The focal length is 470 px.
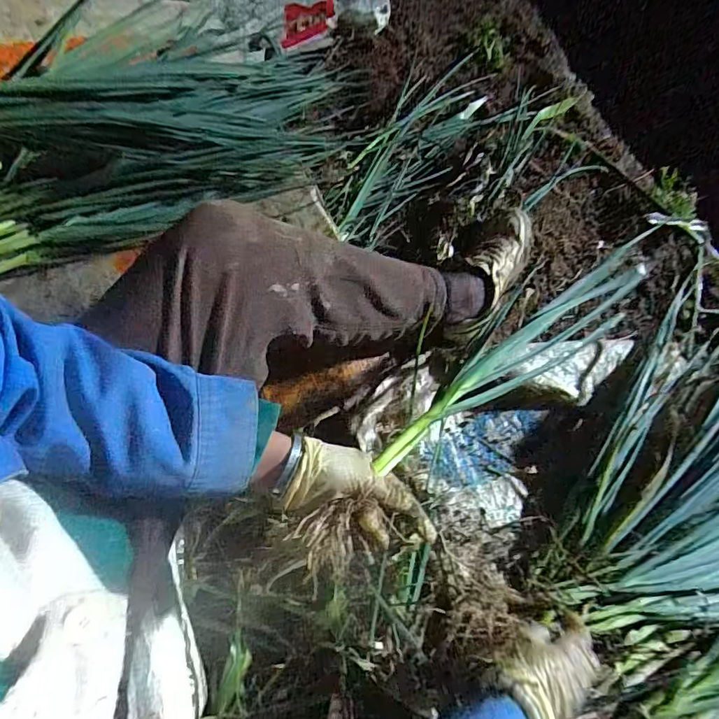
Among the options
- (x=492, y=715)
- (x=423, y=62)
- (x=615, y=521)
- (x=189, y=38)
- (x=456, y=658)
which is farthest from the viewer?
(x=423, y=62)

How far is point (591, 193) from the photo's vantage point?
0.929 metres

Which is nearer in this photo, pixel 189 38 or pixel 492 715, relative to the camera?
pixel 492 715

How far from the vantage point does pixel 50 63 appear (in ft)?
2.293

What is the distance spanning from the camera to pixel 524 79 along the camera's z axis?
1010mm

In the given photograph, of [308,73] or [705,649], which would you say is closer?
[705,649]

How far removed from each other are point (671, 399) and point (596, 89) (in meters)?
0.744

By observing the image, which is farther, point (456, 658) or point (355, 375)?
point (355, 375)

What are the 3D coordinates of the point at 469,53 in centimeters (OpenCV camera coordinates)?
(24.3, -67.5, 103.1)

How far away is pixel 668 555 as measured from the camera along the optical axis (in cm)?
60.0

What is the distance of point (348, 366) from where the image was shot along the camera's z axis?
71.7 cm

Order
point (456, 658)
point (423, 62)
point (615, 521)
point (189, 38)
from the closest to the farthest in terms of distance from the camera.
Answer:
1. point (456, 658)
2. point (615, 521)
3. point (189, 38)
4. point (423, 62)

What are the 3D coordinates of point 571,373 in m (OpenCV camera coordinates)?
(0.343, 0.023, 0.755)

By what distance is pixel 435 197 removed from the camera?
858 mm

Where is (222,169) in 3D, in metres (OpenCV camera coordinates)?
(-0.231, -0.320, 0.787)

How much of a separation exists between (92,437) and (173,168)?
0.570 meters

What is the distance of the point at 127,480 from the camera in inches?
14.06

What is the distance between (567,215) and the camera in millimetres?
898

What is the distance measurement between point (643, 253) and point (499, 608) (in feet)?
2.285

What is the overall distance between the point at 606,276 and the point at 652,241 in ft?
1.100

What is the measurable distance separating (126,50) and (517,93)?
76.9 cm

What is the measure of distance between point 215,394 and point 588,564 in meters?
0.521

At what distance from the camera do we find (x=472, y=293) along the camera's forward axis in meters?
0.700
